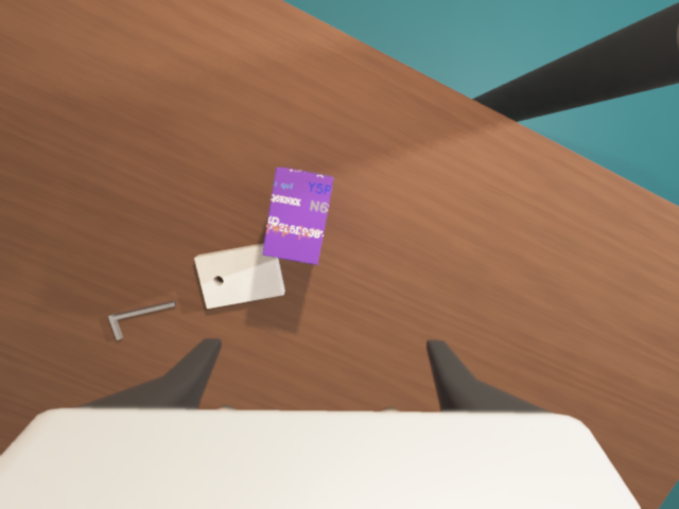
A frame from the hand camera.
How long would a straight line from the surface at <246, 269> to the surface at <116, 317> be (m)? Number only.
0.171
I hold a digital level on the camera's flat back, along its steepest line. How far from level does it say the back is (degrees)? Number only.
12
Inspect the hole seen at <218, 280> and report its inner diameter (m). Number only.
0.012
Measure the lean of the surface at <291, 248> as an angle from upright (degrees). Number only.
90
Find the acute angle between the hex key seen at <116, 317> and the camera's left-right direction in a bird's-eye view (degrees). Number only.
13
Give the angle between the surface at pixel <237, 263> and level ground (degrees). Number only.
0
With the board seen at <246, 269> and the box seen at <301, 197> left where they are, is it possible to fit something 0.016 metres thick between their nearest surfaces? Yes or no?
No
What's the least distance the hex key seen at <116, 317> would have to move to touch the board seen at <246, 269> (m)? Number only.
0.040
